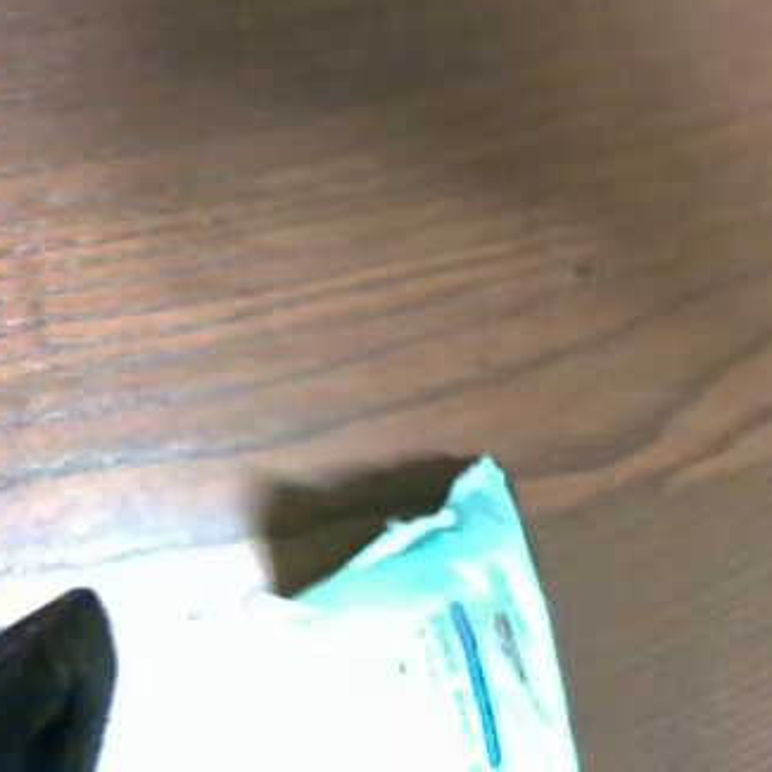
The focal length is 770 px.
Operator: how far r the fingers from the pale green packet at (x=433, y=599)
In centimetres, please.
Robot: About 13.5 centimeters.
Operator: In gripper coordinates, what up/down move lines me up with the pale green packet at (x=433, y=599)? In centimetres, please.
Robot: Down: 8.6 centimeters.
